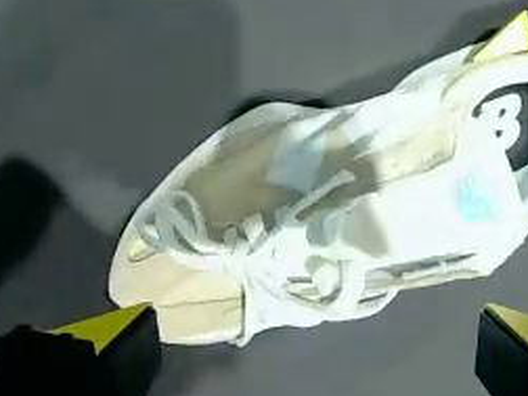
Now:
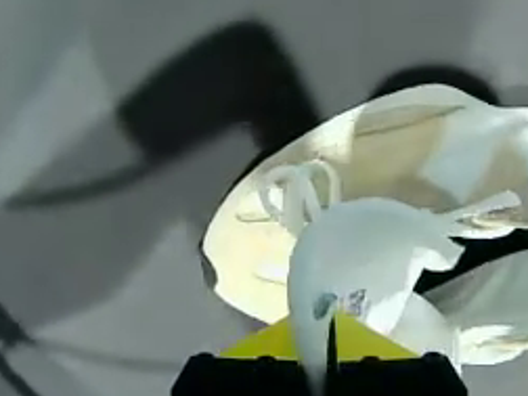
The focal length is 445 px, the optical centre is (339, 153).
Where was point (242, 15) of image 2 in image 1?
[90, 85]
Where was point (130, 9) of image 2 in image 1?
out of view
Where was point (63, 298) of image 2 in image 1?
out of view
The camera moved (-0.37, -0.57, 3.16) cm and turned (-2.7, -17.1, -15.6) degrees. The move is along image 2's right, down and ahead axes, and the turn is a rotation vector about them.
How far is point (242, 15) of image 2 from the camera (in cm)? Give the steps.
In image 1: (90, 85)
Lens distortion: too large to triangulate
Estimated depth ≈ 23.1 cm
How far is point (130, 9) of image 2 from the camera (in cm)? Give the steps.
In image 1: out of view, so can't triangulate
Estimated depth ≈ 24.1 cm
